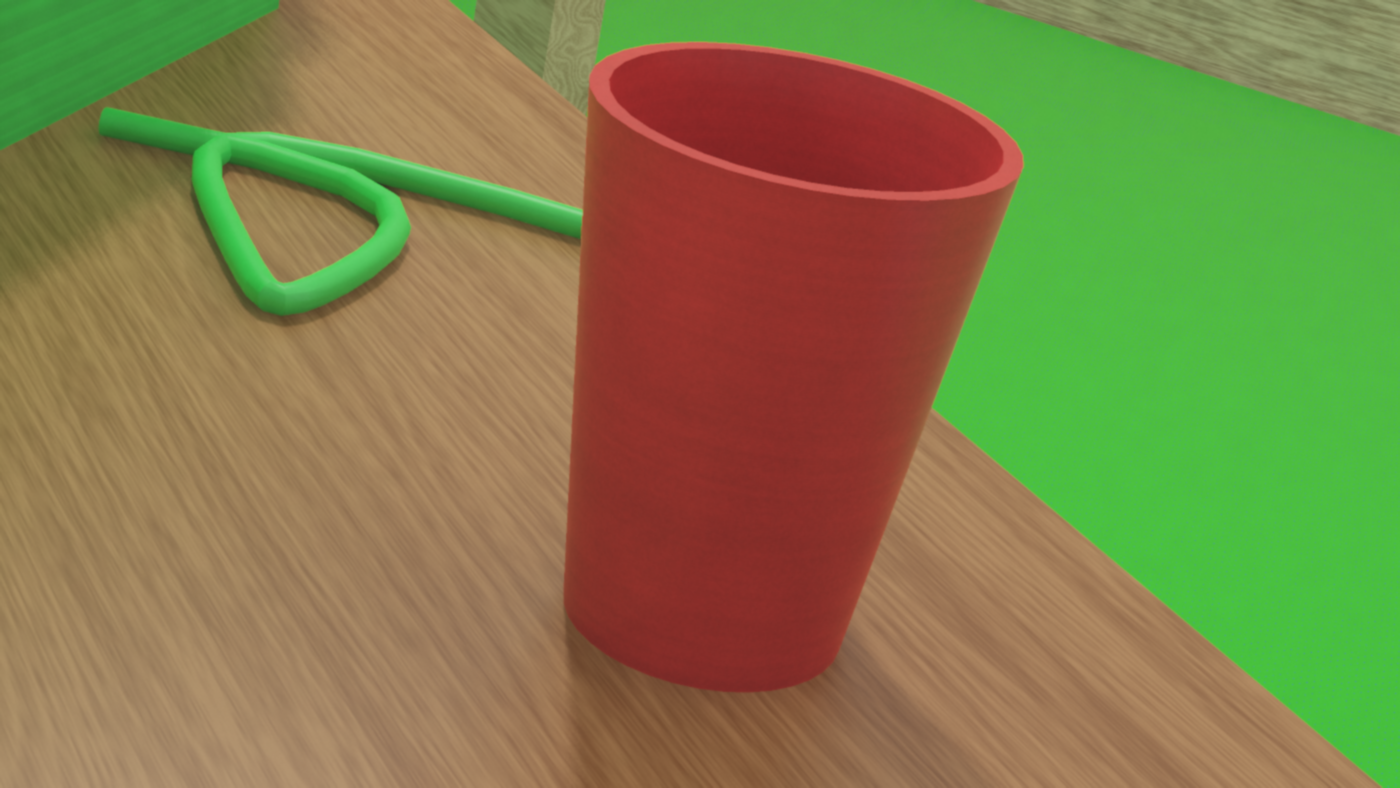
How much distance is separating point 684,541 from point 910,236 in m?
0.060

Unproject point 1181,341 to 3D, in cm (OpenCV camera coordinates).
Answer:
(54.3, -5.9, 273.7)

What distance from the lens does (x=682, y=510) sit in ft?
1.194

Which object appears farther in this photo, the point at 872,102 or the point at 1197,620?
the point at 1197,620

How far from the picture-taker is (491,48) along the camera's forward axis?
66.0 cm

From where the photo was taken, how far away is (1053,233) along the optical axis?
9.817 feet

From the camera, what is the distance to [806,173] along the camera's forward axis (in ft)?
1.304

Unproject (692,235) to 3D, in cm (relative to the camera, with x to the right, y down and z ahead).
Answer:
(-0.1, -2.2, 34.3)

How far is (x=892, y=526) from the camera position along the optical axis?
1.452ft

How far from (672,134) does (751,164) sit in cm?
1.6

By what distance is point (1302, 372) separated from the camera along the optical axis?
271.8cm

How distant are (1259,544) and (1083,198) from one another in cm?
93.5

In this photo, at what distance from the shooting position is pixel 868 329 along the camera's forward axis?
0.349 meters

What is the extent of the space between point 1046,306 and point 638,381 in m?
2.436

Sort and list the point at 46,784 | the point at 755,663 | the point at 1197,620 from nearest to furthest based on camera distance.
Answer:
the point at 46,784 → the point at 755,663 → the point at 1197,620

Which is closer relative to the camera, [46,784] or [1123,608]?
[46,784]

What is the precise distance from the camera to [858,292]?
344 mm

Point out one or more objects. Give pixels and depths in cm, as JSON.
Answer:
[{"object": "cup", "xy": [759, 345], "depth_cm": 34.8}]
